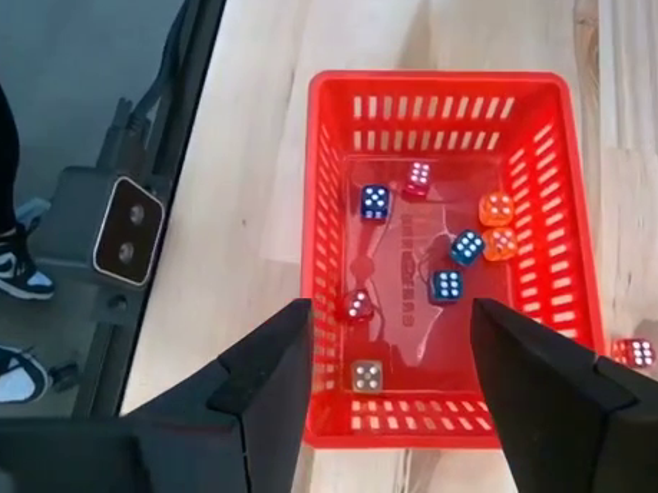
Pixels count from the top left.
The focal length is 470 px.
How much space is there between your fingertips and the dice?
Around 12.4 cm.

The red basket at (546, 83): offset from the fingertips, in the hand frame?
7.3 cm right / 4.6 cm up / 11.9 cm forward.

